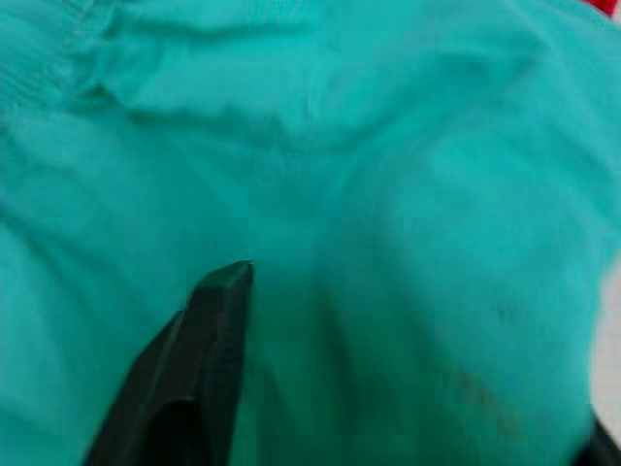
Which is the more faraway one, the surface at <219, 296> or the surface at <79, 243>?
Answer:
The surface at <79, 243>.
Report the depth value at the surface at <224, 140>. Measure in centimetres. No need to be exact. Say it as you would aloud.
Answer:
Ten centimetres.
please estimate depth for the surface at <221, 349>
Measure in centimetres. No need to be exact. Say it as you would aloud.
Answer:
Seven centimetres.
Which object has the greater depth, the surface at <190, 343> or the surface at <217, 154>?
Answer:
The surface at <217, 154>.
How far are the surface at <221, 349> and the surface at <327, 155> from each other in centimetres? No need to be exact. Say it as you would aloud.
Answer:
Five centimetres.
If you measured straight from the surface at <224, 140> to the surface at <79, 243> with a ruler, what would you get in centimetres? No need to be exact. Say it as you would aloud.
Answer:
Five centimetres.
